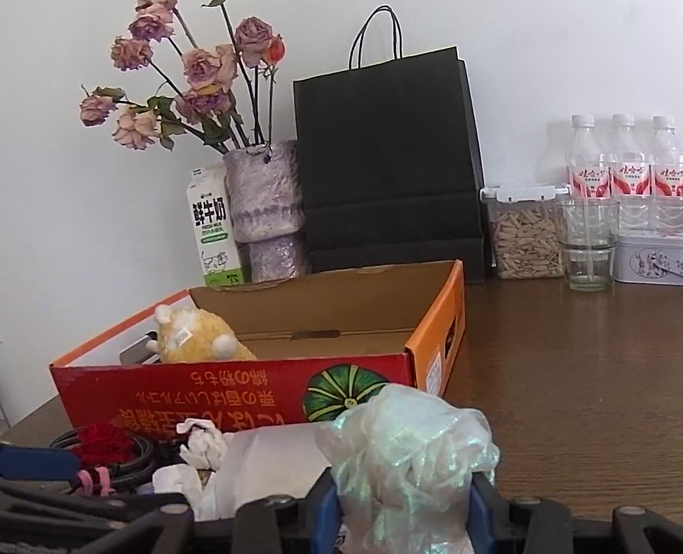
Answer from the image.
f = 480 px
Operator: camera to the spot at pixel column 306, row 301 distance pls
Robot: 0.526 m.
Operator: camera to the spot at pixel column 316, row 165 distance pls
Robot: 0.701 m.
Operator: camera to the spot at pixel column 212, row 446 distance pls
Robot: 0.264 m.
